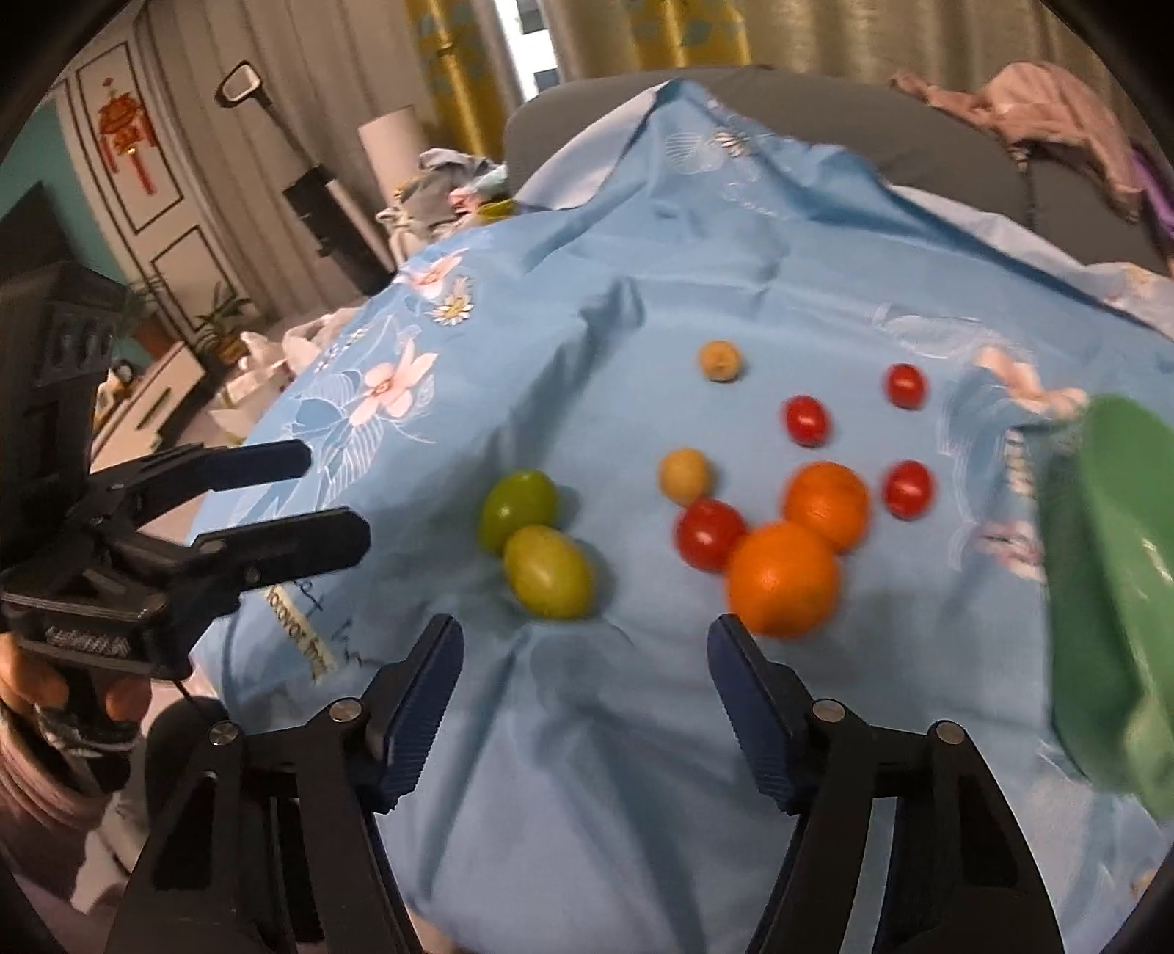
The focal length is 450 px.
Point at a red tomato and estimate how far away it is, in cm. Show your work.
Position in the image: (711, 528)
Opposite edges: (688, 563), (726, 503)
Apparent size = sqrt((726 - 688)**2 + (563 - 503)**2) = 71 px
Real size ~ 3.0 cm
Distance = focal length * real size / apparent size = 450 * 3.0 / 71 = 19.0 cm
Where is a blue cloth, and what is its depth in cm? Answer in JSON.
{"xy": [585, 809], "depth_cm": 12.9}
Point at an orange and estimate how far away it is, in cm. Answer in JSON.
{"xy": [784, 571], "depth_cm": 14.5}
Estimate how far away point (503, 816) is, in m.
0.137
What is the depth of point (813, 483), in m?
0.171
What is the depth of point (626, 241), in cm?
40.9
